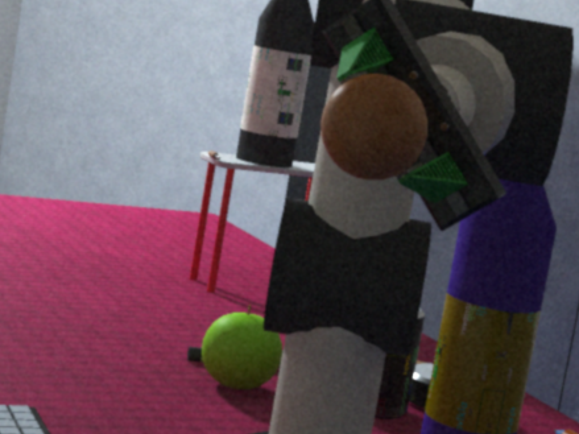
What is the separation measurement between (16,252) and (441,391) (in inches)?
31.37

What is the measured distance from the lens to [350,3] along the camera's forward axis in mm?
1079

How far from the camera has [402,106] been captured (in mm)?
737

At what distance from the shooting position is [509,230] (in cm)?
126.3

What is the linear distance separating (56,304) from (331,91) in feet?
2.18

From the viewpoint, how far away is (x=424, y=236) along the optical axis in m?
1.11

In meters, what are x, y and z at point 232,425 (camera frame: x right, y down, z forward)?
(-0.052, 0.193, 1.332)

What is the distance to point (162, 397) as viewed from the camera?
1.38m

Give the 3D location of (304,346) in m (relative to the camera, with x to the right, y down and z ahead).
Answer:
(0.011, 0.101, 1.119)

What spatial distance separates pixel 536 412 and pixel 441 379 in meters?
0.28

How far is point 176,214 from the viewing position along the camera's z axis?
2419mm

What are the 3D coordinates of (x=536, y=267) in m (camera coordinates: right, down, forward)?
(0.221, 0.045, 1.276)

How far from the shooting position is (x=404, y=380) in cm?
142.7

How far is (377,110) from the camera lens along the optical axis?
0.73m

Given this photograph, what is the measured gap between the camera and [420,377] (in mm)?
1481
